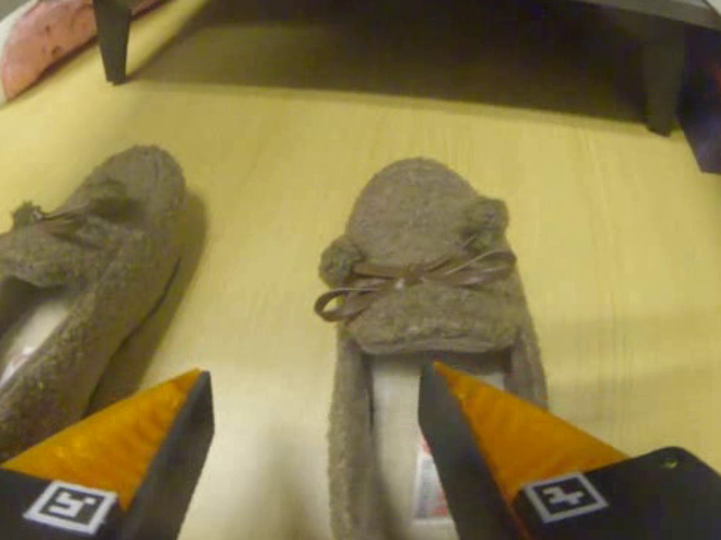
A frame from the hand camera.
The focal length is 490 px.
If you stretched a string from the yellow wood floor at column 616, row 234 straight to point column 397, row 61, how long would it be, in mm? 240
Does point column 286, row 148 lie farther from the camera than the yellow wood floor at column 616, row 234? yes
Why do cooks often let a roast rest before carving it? Resting helps the meat keep its juices when it is cut.
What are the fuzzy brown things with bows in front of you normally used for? Wearing on the feet
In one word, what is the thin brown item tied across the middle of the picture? Bow
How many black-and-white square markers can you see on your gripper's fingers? There are two markers.
